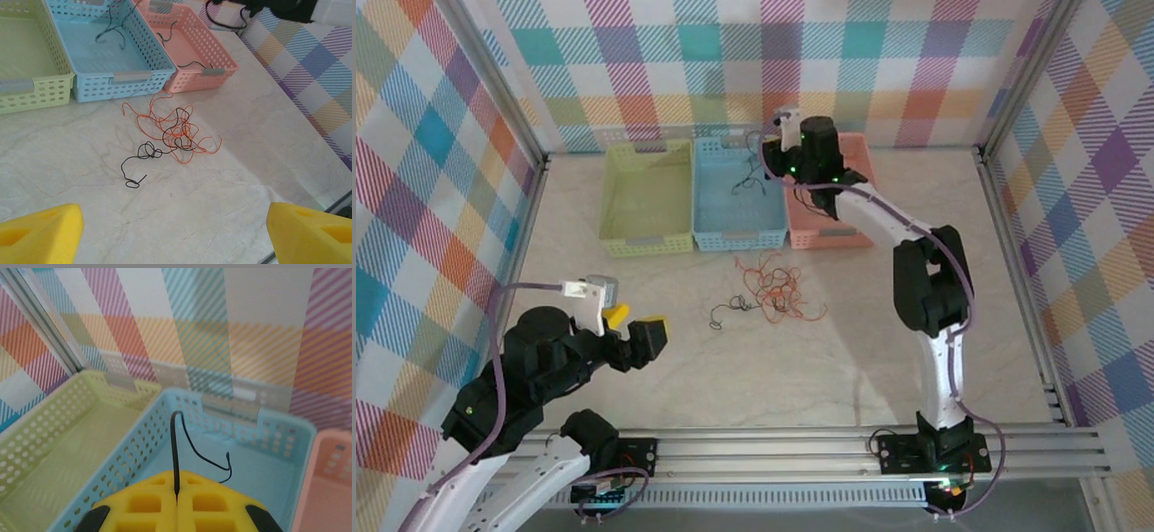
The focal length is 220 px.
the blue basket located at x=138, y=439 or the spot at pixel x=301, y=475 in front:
the spot at pixel x=301, y=475
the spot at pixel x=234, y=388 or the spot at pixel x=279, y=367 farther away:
the spot at pixel x=234, y=388
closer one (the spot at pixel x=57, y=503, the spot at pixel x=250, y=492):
the spot at pixel x=250, y=492
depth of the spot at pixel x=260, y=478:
28 cm
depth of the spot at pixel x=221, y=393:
38 cm
